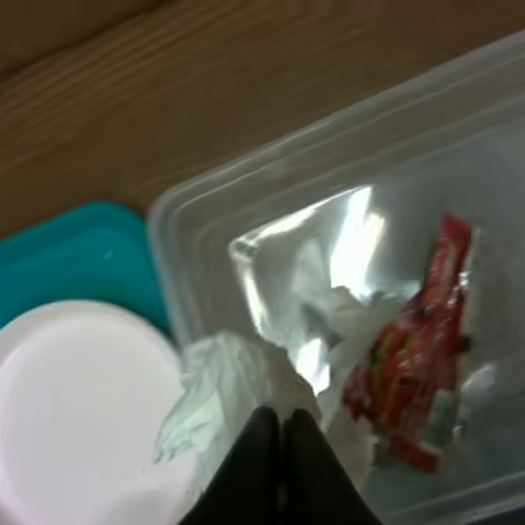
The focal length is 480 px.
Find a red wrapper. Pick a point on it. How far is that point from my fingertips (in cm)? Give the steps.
Where the fingertips would meet: pixel (279, 434), depth: about 9.5 cm
Red wrapper: pixel (398, 394), depth: about 24.7 cm
Ahead = object depth - fingertip depth = 24.7 - 9.5 = 15.2 cm
Right of the fingertips: about 6.2 cm
Down from the fingertips: about 3.5 cm
Straight-line distance = sqrt(ahead^2 + right^2 + down^2) = sqrt(15.2^2 + 6.2^2 + 3.5^2) = 16.8 cm
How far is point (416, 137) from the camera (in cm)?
30.2
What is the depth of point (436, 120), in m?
0.289
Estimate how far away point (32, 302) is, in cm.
35.3
